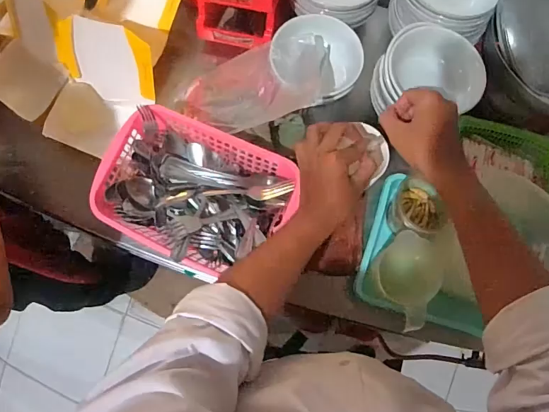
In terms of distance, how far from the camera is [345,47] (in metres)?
0.699

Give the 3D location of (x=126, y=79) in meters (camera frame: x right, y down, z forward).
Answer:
(-0.238, -0.197, 0.648)

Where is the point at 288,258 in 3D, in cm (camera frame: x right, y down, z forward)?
(1.6, 6.0, 49.4)

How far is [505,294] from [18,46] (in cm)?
87.1

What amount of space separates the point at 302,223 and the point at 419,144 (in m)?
0.167

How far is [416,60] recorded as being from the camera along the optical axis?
646mm

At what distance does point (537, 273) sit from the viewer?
361 millimetres

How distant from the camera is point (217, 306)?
41.0 centimetres

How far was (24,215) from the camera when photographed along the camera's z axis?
31.22 inches

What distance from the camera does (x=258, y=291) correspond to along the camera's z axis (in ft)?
1.526

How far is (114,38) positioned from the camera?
0.585 metres

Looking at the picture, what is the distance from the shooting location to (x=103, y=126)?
747 millimetres

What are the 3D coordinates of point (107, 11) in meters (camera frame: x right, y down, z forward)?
(-0.321, -0.363, 0.728)

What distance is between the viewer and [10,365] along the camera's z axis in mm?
1339
